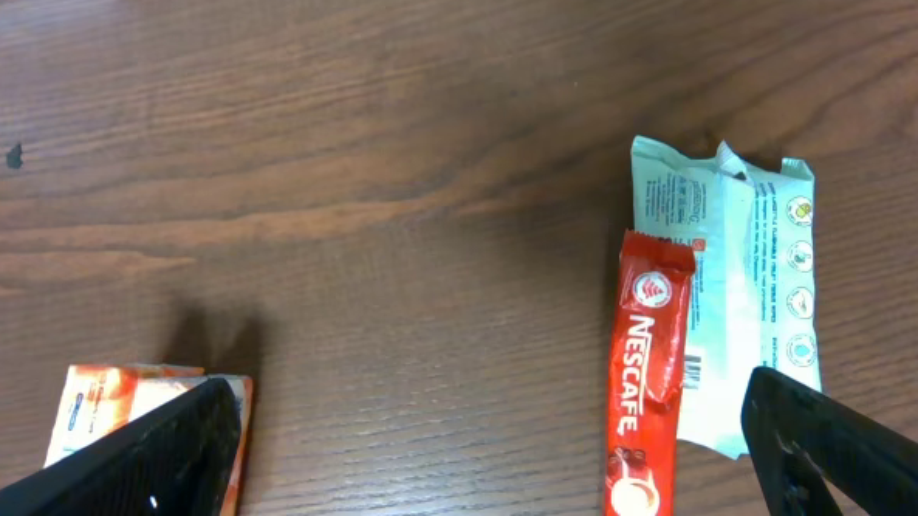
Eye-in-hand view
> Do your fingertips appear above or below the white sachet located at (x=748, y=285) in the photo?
below
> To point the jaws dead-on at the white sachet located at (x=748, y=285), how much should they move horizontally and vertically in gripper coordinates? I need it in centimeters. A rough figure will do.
right by 11cm / down by 3cm
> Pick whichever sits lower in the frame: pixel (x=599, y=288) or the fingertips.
the fingertips
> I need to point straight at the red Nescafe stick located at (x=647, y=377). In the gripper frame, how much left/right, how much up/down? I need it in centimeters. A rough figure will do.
right by 7cm / down by 6cm
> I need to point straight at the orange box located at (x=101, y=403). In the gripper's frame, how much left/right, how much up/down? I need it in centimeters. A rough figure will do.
left by 15cm / down by 7cm
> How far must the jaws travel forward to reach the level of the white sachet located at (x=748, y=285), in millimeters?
107mm
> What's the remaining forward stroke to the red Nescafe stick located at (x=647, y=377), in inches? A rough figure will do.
3in
